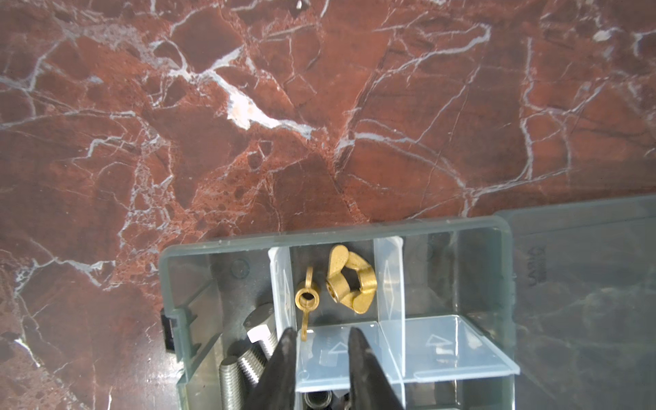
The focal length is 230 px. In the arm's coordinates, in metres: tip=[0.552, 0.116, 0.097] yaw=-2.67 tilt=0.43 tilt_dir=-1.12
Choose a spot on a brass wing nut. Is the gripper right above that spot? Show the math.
Brass wing nut: at (356, 299)
Spot straight below the gripper: (322, 272)
Gap right in the image: about 0.025 m
Gap up in the image: about -0.015 m
Image right, in the arm's axes = (cos(yaw), sin(yaw)) = (cos(-2.67), sin(-2.67)) = (-0.891, -0.454)
Image up, in the arm's axes = (-sin(yaw), cos(yaw)) = (0.454, -0.891)
Move = gap right * image right + gap up * image up = 0.025 * (-0.891, -0.454) + (-0.015) * (0.454, -0.891) = (-0.029, 0.002) m
Target = tip + move = (0.552, 0.116) + (-0.029, 0.002) = (0.523, 0.118) m
Length of the move = sqrt((-0.029)^2 + 0.002^2) = 0.029 m
Lined up (within 0.02 m)? 0.029 >= 0.02, so no
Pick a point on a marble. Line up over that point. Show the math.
Marble: at (194, 120)
Spot straight below the gripper: (322, 272)
Gap right in the image: about -0.094 m
Gap up in the image: about 0.105 m
Image right, in the arm's axes = (cos(yaw), sin(yaw)) = (cos(-2.67), sin(-2.67)) = (-0.891, -0.454)
Image up, in the arm's axes = (-sin(yaw), cos(yaw)) = (0.454, -0.891)
Move = gap right * image right + gap up * image up = -0.094 * (-0.891, -0.454) + 0.105 * (0.454, -0.891) = (0.131, -0.051) m
Target = tip + move = (0.552, 0.116) + (0.131, -0.051) = (0.683, 0.065) m
Length of the move = sqrt(0.131^2 + (-0.051)^2) = 0.141 m
Lined up to begin with (within 0.02 m)? 0.141 >= 0.02, so no
